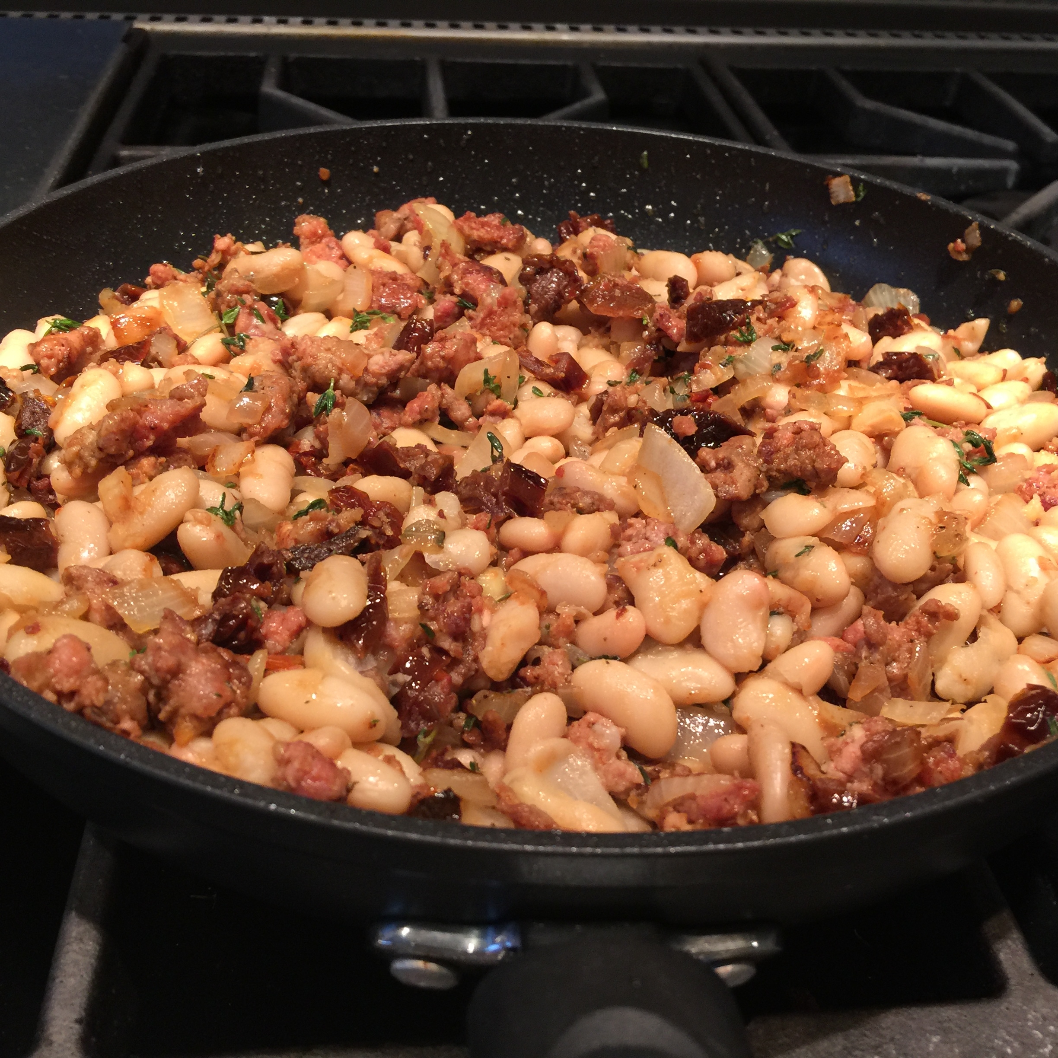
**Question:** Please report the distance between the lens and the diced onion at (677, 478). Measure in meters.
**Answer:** 0.225 m

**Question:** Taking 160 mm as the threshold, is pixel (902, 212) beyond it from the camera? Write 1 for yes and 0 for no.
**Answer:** 1

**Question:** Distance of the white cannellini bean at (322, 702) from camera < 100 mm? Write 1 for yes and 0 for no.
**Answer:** 0

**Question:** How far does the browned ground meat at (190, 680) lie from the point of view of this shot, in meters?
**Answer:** 0.188 m

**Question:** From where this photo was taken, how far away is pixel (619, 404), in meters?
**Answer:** 0.246 m

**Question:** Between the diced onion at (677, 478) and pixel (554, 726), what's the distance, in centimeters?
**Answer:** 4.9 cm

